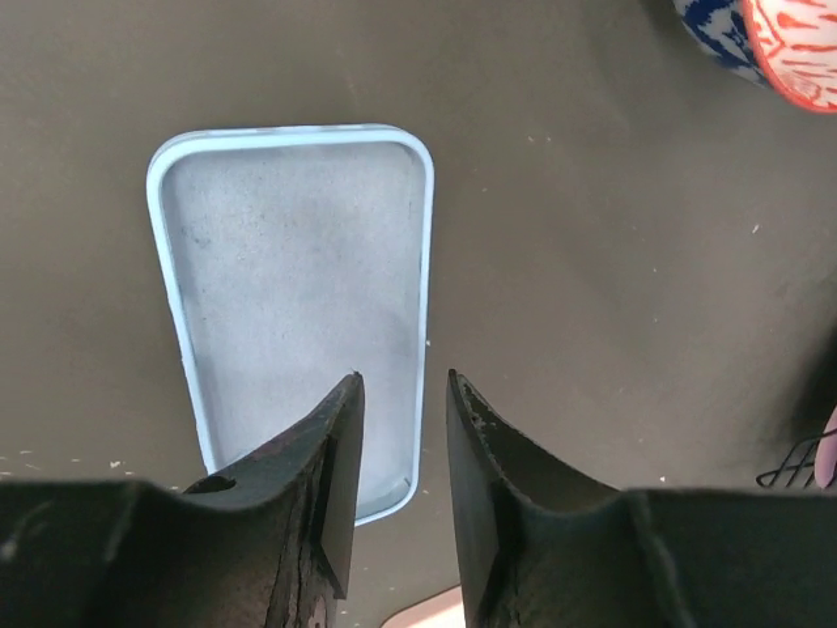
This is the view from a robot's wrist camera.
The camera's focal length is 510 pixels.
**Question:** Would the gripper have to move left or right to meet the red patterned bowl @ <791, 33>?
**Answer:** right

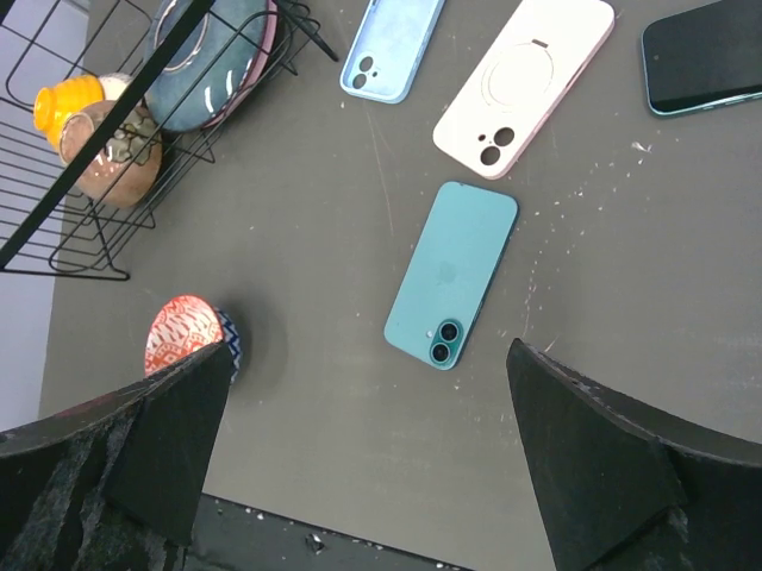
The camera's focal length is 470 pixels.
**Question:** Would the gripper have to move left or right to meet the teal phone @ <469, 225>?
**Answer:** right

